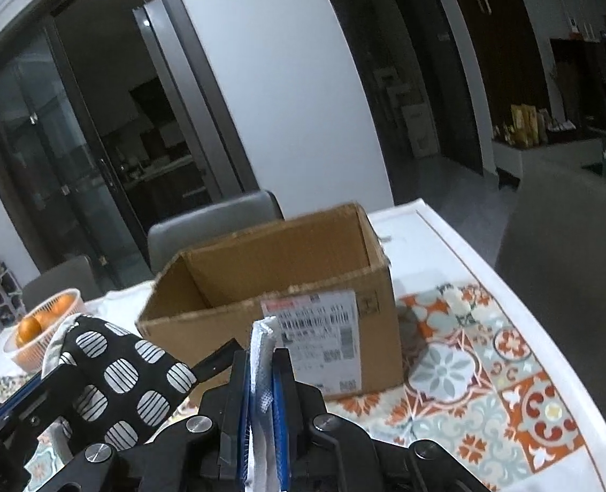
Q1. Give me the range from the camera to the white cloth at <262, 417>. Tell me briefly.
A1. From where the picture was taken, the white cloth at <262, 417> is about 0.10 m away.

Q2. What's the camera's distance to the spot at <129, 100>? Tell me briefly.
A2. Measured from the camera, the spot at <129, 100> is 3.12 m away.

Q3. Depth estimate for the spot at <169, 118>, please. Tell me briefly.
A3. The spot at <169, 118> appears at a camera distance of 3.36 m.

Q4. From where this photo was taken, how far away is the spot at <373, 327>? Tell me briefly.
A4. The range from the camera to the spot at <373, 327> is 0.27 m.

